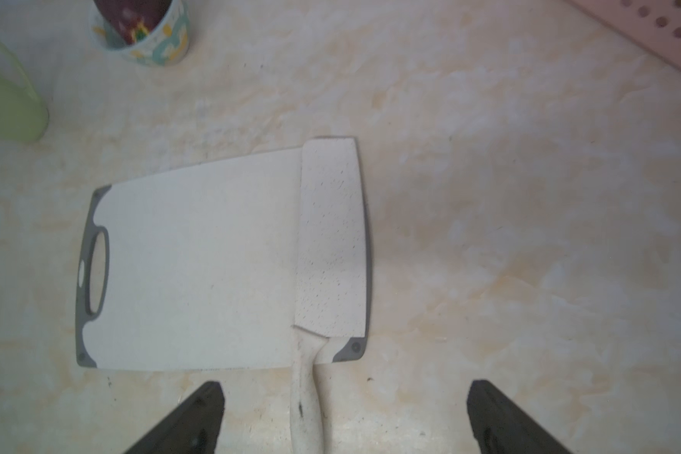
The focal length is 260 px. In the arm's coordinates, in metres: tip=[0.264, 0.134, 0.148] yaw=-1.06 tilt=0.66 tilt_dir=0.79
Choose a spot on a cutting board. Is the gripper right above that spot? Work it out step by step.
Cutting board: at (199, 272)
Where the gripper would land: (378, 318)
Offset right in the picture ≈ -0.184 m
Offset up in the picture ≈ 0.036 m
Picture right, in the arm's axes = (cos(yaw), sin(yaw)) = (cos(-1.06), sin(-1.06)) = (0.489, -0.872)
Picture up, in the arm's axes = (-sin(yaw), cos(yaw)) = (0.872, 0.489)
Move = offset right × picture right + offset up × picture up = -0.184 × (0.489, -0.872) + 0.036 × (0.872, 0.489) = (-0.059, 0.178) m
New position = tip + move = (0.264, 0.134) + (-0.059, 0.178) = (0.205, 0.312) m
Length of the move = √((-0.059)² + 0.178²) = 0.188 m
Lined up (within 0.02 m)? 0.188 ≥ 0.02, so no
